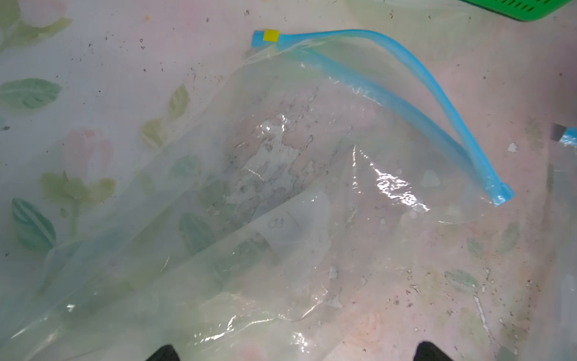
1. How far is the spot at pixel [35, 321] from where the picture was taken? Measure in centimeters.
Approximately 17.8 centimeters.
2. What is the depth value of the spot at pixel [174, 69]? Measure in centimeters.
I'd say 22.7 centimeters.
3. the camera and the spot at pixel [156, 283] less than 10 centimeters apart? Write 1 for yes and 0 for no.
0
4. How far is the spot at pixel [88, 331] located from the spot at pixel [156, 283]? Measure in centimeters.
Estimated: 5.7 centimeters.
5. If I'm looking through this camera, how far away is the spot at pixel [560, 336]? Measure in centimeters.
That's 21.3 centimeters.
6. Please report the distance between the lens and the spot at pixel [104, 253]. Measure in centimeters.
It's about 19.2 centimeters away.
